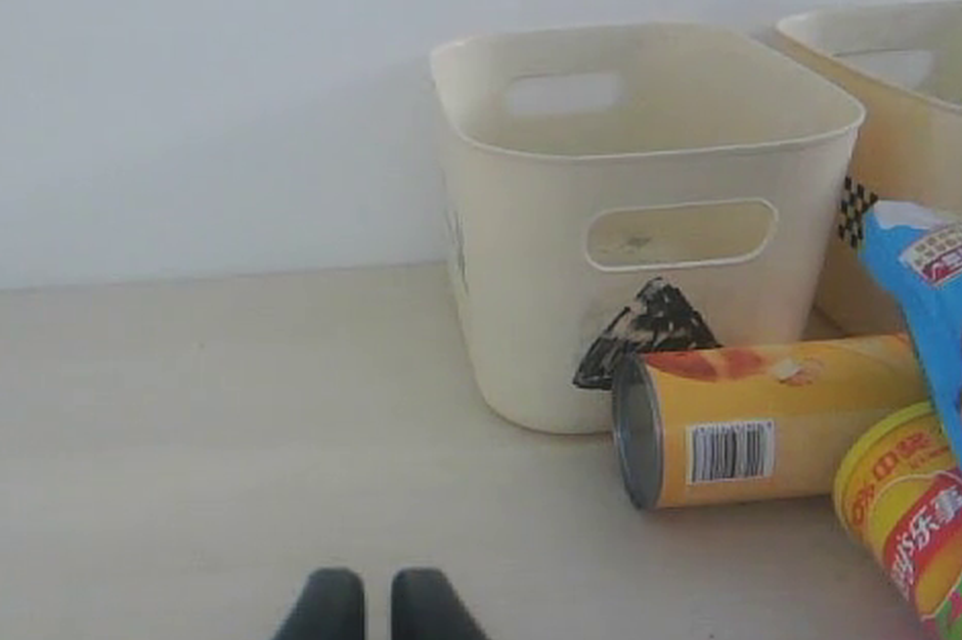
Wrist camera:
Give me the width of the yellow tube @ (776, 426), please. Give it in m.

0.064 m, roughly.

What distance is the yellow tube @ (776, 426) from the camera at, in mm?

I'd say 403 mm.

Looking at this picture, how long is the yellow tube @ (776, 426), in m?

About 0.113 m.

